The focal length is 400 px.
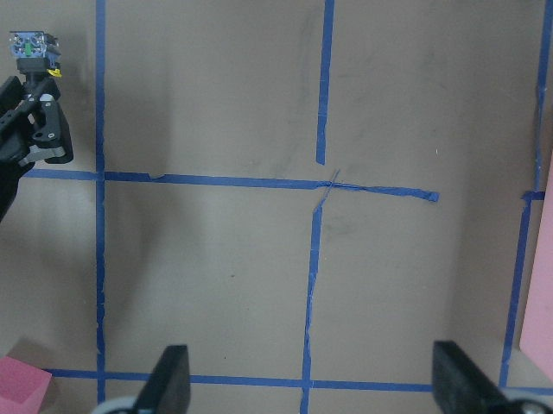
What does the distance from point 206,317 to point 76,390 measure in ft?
0.600

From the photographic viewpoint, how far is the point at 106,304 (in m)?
0.464

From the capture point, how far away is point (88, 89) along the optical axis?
1.416 feet

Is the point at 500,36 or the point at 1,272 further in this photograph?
the point at 1,272

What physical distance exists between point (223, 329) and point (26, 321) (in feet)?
0.756

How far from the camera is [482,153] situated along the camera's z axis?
44.3 cm

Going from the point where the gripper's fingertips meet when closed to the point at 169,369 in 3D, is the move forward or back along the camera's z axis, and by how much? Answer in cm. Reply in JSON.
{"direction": "back", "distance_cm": 3.4}

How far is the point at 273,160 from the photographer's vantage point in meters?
0.443

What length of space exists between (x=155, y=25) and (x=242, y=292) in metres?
0.307

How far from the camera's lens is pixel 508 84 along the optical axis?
0.433m

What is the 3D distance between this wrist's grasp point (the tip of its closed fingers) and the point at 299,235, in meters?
0.295

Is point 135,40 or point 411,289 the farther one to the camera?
point 411,289

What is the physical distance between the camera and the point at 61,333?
0.468 m

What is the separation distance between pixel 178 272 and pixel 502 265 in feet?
1.221

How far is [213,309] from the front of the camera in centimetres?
46.5

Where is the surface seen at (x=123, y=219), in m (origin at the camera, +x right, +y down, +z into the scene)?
(-0.173, 0.013, 0.451)

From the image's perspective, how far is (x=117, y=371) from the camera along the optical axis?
0.475m

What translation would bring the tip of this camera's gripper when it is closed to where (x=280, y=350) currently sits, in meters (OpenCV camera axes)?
(-0.009, 0.110, 0.312)

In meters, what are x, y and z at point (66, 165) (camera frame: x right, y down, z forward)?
(-0.233, -0.048, 0.442)

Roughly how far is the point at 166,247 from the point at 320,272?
0.585ft

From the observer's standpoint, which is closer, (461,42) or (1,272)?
(461,42)

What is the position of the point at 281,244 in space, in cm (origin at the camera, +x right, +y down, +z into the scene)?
(0.4, 4.1, 45.5)

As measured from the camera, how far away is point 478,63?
43.0 centimetres

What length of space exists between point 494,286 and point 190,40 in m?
0.438

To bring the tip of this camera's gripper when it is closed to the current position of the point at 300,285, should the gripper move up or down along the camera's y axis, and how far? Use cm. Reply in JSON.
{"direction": "down", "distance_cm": 3.2}
